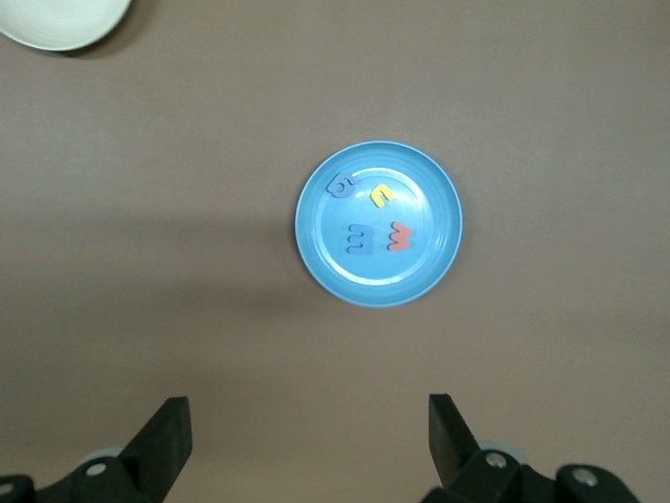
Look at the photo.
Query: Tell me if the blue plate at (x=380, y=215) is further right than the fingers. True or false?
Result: true
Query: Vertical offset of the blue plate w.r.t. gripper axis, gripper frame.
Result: 6.7 cm up
